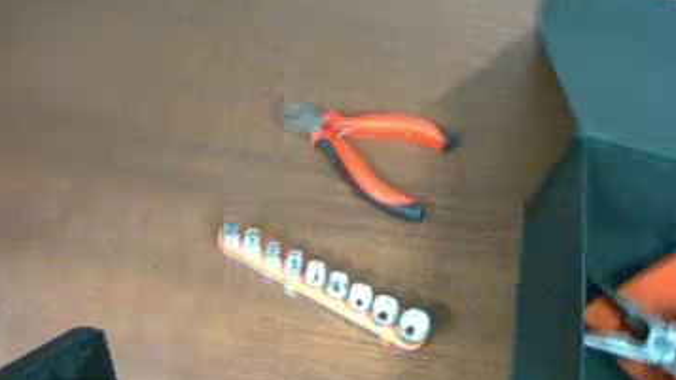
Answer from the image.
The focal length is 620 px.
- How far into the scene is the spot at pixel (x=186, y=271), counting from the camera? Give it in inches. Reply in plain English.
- Maybe 13.3 in.
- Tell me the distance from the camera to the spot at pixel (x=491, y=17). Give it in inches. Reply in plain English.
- I'd say 17.9 in.
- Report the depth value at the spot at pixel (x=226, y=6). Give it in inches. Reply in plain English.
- It's roughly 17.1 in from the lens.
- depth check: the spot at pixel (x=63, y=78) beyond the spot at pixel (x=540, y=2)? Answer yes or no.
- no
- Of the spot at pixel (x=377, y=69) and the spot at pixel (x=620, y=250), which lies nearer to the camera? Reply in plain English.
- Closer: the spot at pixel (x=620, y=250)
